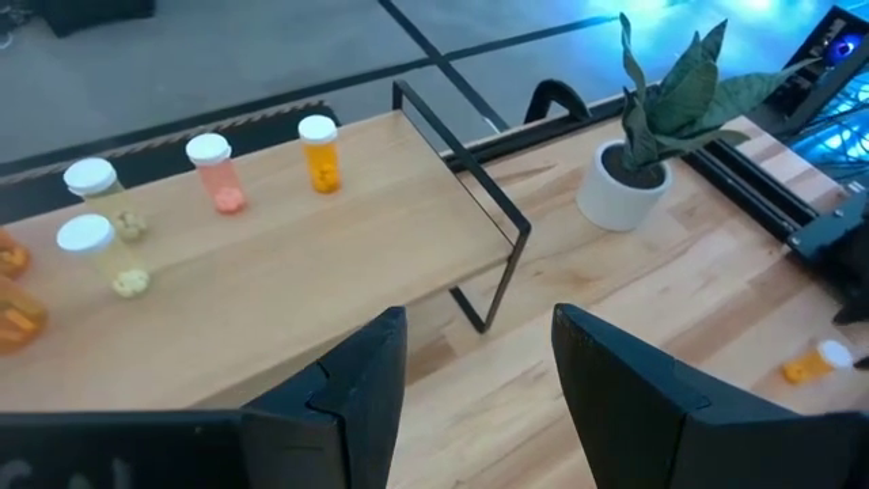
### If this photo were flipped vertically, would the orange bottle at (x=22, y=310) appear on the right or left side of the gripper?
left

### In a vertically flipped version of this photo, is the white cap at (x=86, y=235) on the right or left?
left

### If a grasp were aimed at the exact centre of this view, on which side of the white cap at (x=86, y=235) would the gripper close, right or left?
right

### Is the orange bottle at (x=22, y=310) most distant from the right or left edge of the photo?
right

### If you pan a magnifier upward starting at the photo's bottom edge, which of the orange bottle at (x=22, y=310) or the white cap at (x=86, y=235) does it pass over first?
the orange bottle

